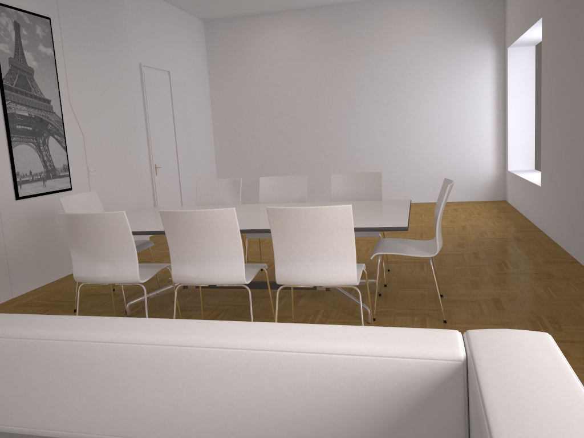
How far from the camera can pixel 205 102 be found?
9.32 m

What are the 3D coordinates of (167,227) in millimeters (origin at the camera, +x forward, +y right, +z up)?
(3000, -739, -115)

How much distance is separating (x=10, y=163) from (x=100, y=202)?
967 mm

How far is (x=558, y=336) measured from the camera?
3066mm

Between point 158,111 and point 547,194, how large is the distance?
212 inches

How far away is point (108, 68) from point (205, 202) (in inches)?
94.6

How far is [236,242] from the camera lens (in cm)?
294

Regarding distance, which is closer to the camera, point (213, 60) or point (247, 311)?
point (247, 311)

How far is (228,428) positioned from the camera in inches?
44.5

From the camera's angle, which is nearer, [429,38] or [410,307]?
[410,307]

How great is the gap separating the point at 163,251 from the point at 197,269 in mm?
3346

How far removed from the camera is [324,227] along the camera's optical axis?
275cm

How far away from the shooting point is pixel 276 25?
9018mm

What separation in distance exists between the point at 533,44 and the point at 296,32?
3864 mm

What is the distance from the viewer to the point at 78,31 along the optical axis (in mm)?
5612

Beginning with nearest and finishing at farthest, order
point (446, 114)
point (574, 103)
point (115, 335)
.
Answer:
point (115, 335)
point (574, 103)
point (446, 114)

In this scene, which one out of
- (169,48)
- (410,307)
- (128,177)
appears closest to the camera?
(410,307)

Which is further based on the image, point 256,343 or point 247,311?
point 247,311

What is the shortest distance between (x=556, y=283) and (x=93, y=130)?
196 inches

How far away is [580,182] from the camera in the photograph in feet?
14.8

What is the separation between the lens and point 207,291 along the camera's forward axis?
14.6 ft

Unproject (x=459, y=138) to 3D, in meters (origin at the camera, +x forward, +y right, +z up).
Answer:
(8.57, 2.85, 1.18)

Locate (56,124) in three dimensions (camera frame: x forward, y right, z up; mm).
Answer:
(5211, -2424, 864)
